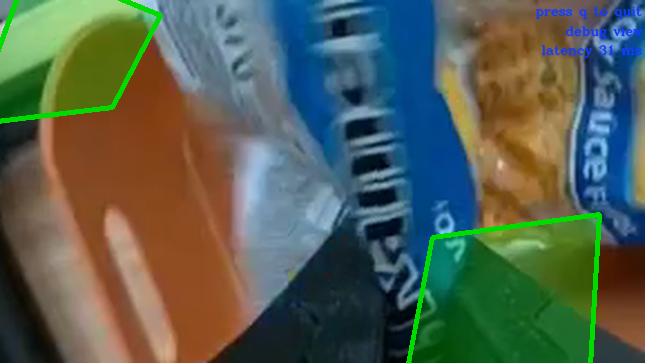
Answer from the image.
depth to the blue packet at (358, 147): 7.7 centimeters
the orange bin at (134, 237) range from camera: 21.4 centimeters
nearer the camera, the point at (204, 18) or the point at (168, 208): the point at (204, 18)
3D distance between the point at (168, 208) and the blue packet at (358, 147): 16.2 centimeters
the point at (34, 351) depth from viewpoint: 26.0 centimeters
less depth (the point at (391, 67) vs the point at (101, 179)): the point at (391, 67)
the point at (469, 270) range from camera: 8.1 centimeters
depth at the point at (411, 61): 7.6 centimeters
